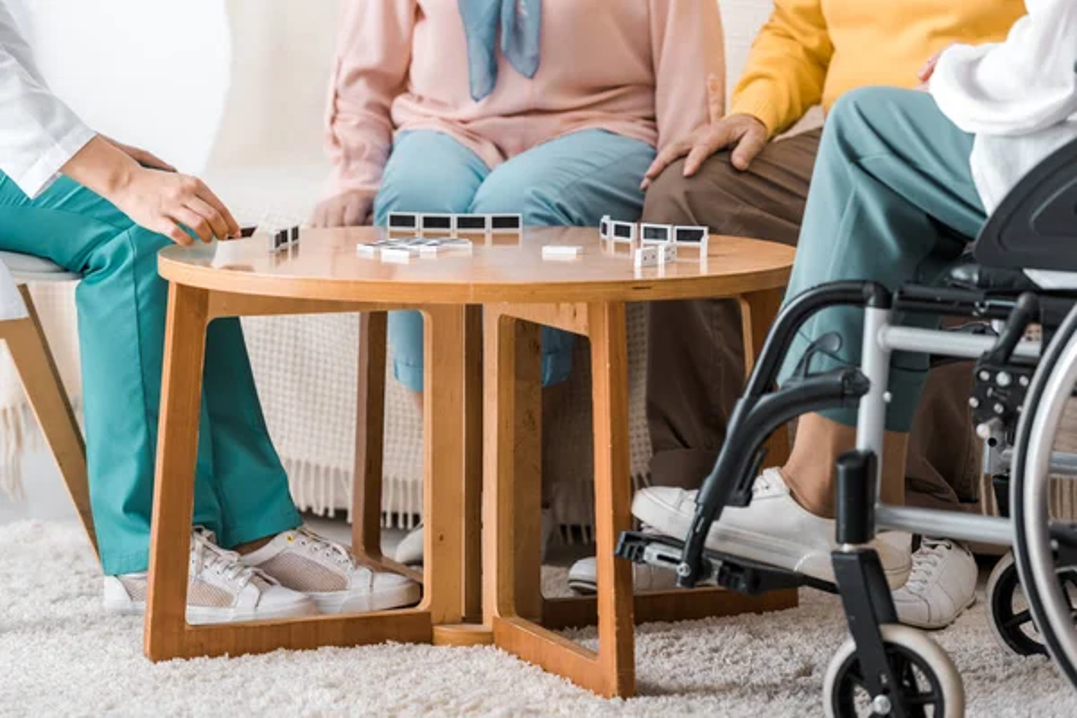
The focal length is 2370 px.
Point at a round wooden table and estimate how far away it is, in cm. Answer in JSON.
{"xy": [455, 428], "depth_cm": 267.2}
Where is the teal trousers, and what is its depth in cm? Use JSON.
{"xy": [885, 221], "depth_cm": 237.3}
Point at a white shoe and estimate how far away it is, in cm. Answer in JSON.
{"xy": [769, 530], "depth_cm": 240.1}
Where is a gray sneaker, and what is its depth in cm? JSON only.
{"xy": [214, 589], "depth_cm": 268.5}
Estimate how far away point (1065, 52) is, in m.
2.14
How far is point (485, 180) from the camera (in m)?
3.18
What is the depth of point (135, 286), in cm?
271.3
